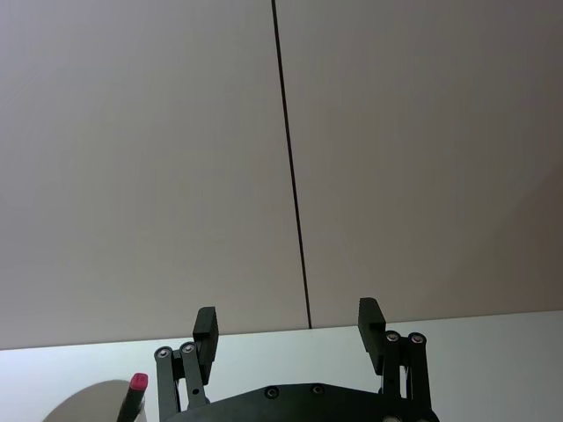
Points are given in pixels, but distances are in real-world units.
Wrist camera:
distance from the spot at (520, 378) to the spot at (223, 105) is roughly 483mm
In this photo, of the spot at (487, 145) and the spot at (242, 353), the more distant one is the spot at (242, 353).
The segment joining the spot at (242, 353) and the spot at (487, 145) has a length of 437mm.
